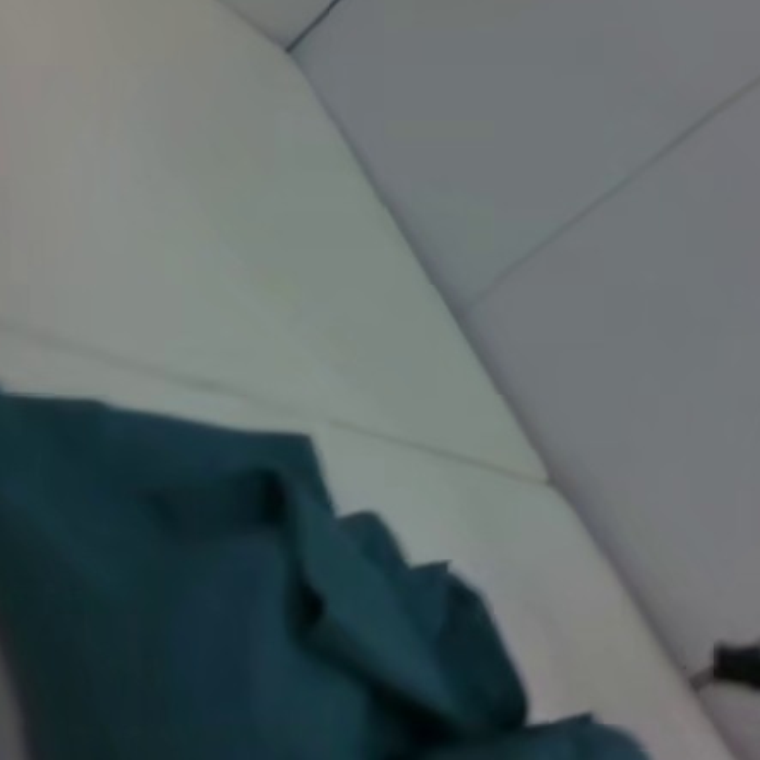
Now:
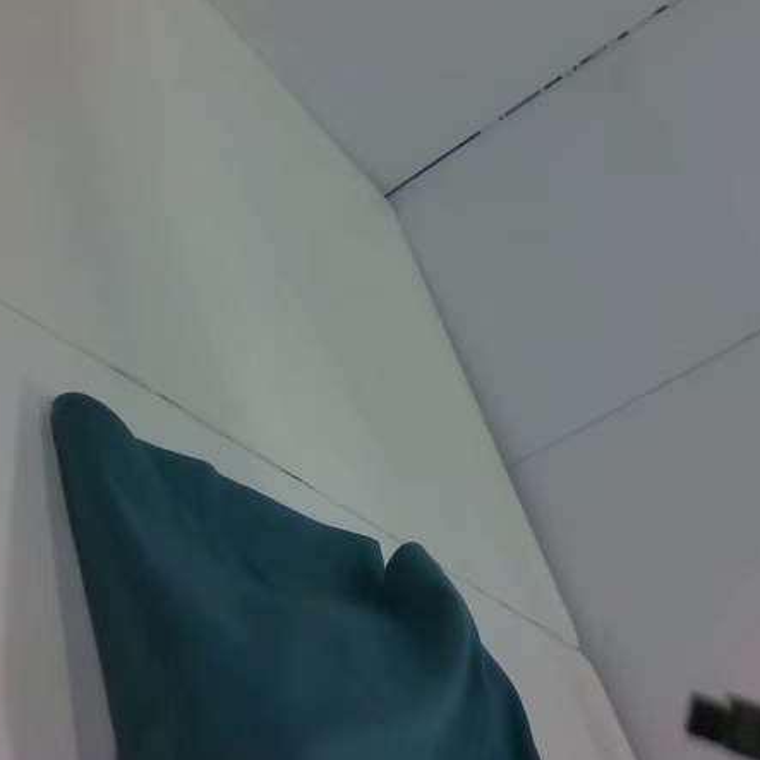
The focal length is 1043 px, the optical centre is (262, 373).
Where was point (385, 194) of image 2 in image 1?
[285, 48]
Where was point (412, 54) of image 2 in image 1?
out of view
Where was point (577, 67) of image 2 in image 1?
out of view
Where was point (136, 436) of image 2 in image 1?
[6, 391]
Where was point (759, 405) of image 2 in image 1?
[692, 206]
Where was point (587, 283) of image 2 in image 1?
[505, 108]
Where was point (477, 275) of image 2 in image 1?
[394, 118]
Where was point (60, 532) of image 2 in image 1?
out of view
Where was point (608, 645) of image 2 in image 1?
[573, 473]
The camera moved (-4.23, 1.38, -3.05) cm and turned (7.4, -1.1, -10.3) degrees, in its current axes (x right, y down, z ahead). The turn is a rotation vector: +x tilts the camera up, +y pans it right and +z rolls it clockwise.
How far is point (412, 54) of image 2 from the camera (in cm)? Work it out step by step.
Same point in image 1: out of view, so can't triangulate
Depth ≈ 104.9 cm
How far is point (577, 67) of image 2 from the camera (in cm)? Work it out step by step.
Same point in image 1: out of view, so can't triangulate
Depth ≈ 110.5 cm
